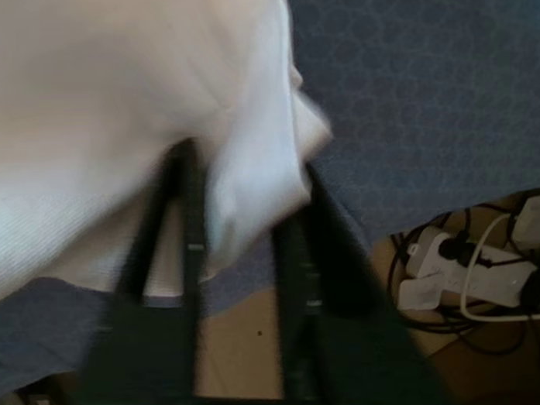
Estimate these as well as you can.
**Does the surface at (263, 353) appear deeper in the image than the surface at (53, 245)? Answer yes or no.**
yes

**Does the power strip located at (458, 271) appear deeper in the image than the surface at (95, 239)? Answer yes or no.**
yes

**Does the surface at (426, 283) appear deeper in the image than the surface at (507, 121)? Answer yes or no.**
yes

**Does the surface at (229, 70) appear deeper in the image than the surface at (359, 139)? Answer yes or no.**
no

